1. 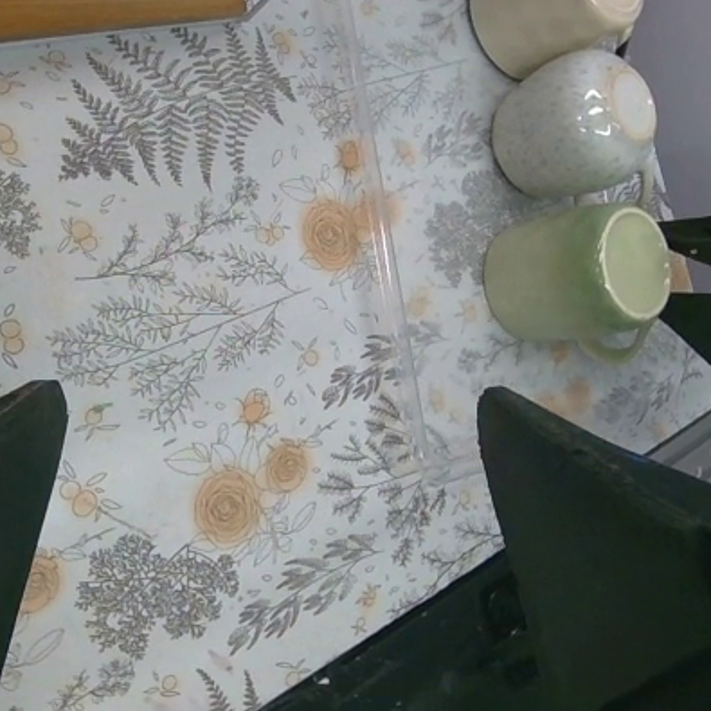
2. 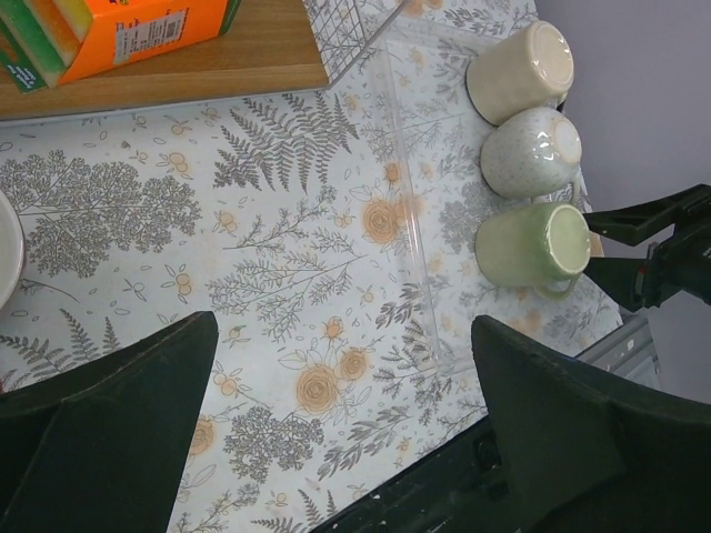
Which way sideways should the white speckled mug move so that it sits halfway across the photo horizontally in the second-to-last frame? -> left
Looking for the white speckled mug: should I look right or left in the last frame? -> right
